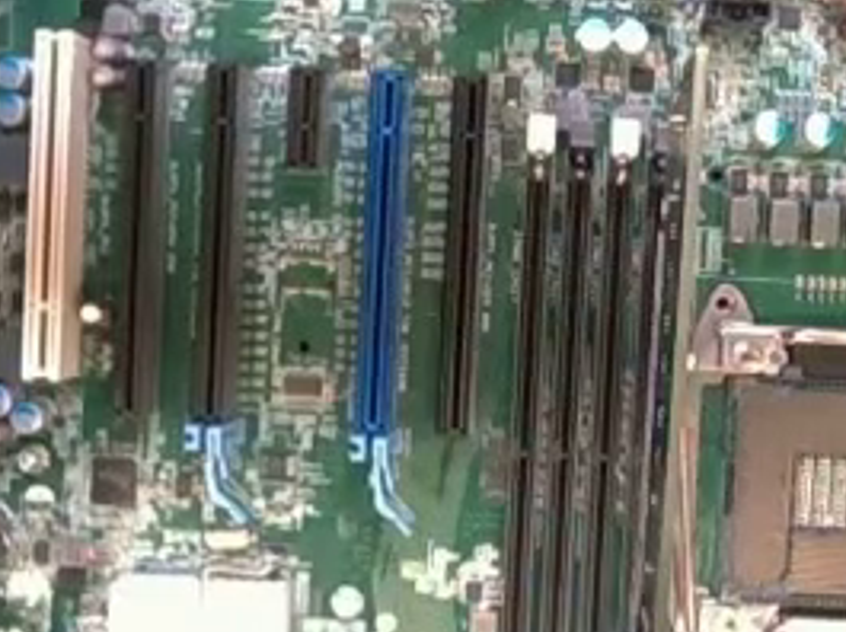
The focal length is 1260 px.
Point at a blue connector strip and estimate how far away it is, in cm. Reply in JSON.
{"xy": [381, 250], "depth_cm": 31.1}
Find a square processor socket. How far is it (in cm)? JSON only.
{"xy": [828, 493], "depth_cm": 32.2}
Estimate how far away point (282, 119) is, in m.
0.316
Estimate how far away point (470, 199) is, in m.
0.310
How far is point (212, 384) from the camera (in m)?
0.312
